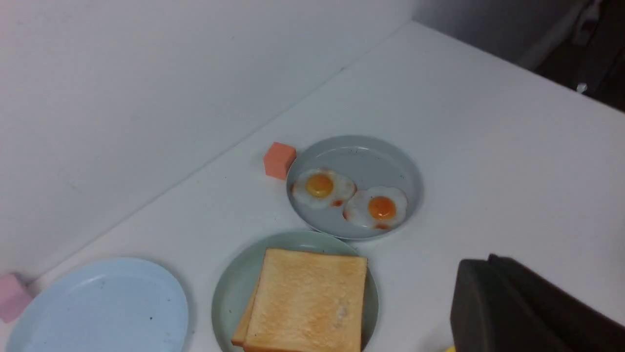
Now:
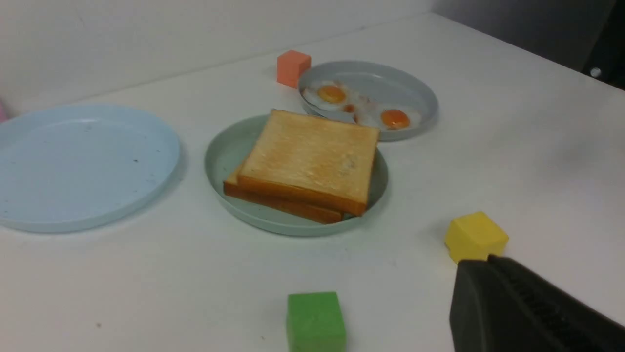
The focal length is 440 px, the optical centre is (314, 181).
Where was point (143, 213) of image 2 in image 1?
out of view
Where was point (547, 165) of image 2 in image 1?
[528, 241]
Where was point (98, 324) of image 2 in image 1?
out of view
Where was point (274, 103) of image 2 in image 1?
[267, 204]
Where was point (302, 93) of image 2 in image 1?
[292, 192]
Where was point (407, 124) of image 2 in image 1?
[394, 214]
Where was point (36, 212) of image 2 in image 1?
out of view
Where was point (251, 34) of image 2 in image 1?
[233, 122]
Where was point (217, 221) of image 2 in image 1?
out of view
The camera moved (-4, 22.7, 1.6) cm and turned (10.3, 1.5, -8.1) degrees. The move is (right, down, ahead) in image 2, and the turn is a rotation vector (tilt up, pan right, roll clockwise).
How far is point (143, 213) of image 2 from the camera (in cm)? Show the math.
In image 1: out of view, so can't triangulate
Depth: about 39.3 cm
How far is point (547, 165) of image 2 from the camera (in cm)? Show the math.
In image 1: (528, 241)
Lens distortion: small
With the camera's turn undone = (528, 241) rotated by (-10.3, -1.5, 8.1) degrees = (507, 353)
Parallax in y = 353 - 165 = 188 px
Pixels from centre = 353 - 181 = 172 px
Depth = (focal length * move down - pixels from centre * move ahead) / parallax = (440 * 22.7 - 172 * 1.6) / 188 = (9988 - 275.2) / 188 = 9712.8 / 188 = 51.7 cm
